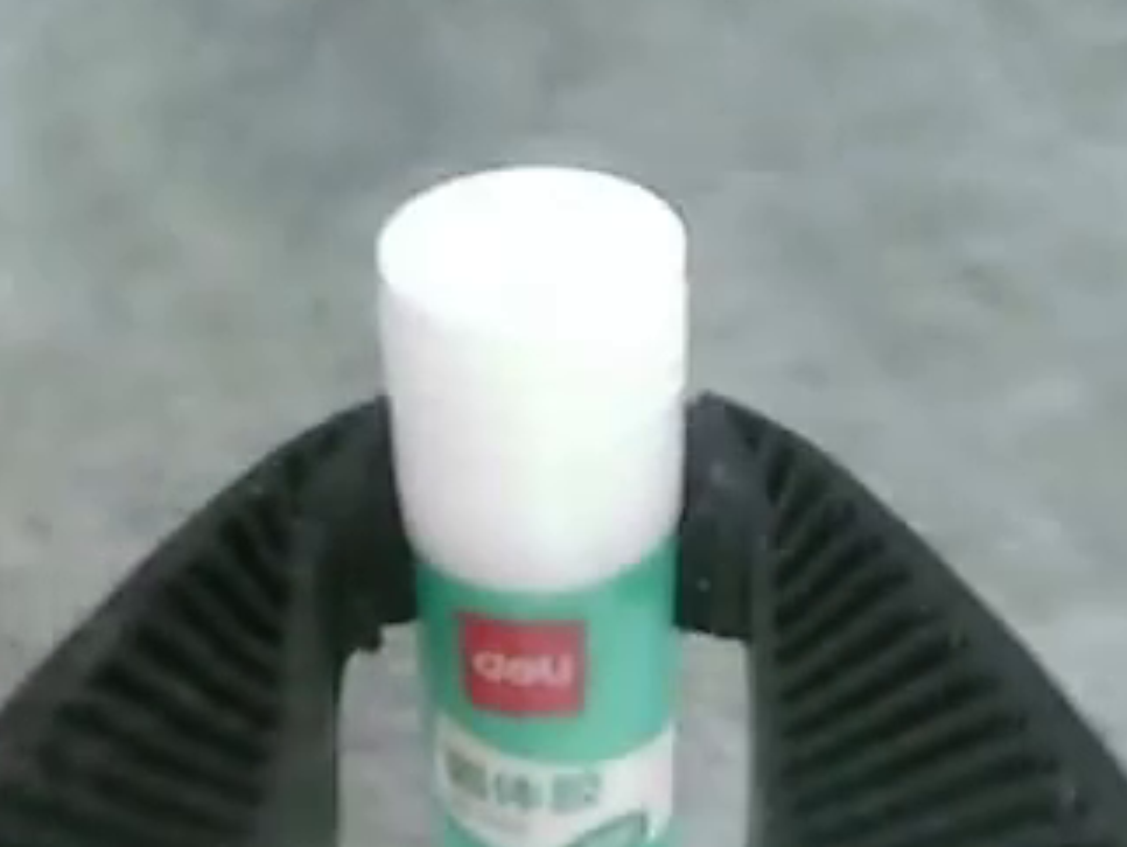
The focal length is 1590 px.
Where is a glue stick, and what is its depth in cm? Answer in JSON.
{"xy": [533, 281], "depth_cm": 11.6}
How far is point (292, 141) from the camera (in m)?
0.178
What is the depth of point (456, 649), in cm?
12.5
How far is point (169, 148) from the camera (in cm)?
17.8
